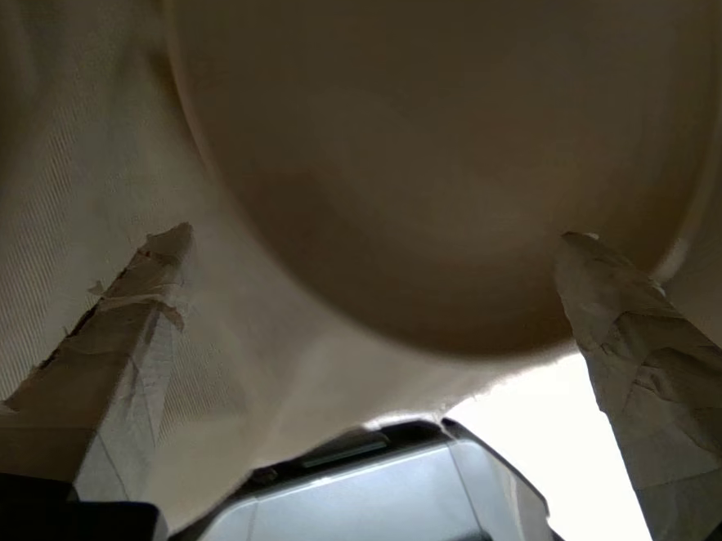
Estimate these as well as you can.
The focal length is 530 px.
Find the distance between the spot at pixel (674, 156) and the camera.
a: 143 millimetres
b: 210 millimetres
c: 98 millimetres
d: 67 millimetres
b
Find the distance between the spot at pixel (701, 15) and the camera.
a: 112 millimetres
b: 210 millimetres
b
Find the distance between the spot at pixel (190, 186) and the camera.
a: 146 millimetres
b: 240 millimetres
a
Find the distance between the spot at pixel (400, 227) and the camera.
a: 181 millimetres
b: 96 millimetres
a
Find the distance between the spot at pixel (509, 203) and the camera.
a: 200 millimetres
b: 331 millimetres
a
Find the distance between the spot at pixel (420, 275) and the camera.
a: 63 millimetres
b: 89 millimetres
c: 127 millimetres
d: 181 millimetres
d
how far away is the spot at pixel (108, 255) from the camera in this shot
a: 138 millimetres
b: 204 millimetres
a
